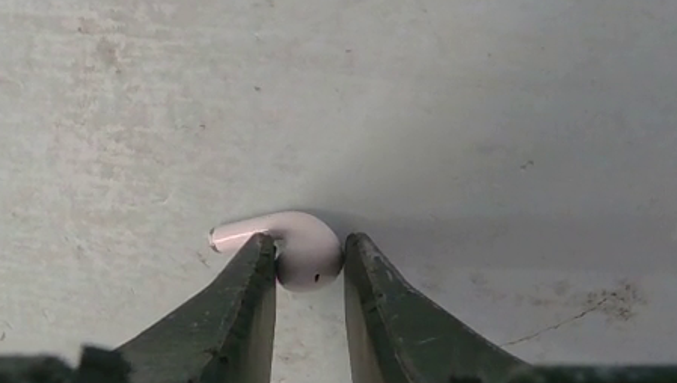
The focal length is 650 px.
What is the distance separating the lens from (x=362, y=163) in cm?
14.4

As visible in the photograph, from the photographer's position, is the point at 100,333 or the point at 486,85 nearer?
the point at 486,85

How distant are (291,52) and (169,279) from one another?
0.07 meters

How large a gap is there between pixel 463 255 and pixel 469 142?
27mm

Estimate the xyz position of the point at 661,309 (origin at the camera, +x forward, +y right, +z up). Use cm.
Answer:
(14.8, 7.1, -2.6)

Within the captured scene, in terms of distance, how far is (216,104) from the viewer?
0.471 feet

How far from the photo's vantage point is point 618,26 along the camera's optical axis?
126 millimetres

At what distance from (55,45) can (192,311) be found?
3.19 inches

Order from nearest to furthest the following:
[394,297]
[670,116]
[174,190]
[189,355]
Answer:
[189,355]
[394,297]
[670,116]
[174,190]

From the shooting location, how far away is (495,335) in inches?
6.14

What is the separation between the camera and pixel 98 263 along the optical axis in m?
0.17

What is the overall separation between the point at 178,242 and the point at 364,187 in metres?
0.05

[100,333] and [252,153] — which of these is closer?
[252,153]

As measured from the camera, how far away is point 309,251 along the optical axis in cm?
15.0

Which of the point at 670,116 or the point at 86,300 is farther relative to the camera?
the point at 86,300

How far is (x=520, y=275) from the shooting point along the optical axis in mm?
149

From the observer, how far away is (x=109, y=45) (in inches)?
5.58

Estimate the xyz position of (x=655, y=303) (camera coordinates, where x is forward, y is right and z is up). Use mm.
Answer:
(147, 70, -25)

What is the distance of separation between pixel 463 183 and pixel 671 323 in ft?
0.19

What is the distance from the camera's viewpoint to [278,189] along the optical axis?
0.489 ft

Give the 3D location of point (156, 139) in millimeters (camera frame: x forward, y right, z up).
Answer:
(149, -43, 12)

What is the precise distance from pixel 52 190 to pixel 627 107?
133mm

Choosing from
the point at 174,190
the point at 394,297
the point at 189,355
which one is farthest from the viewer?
the point at 174,190
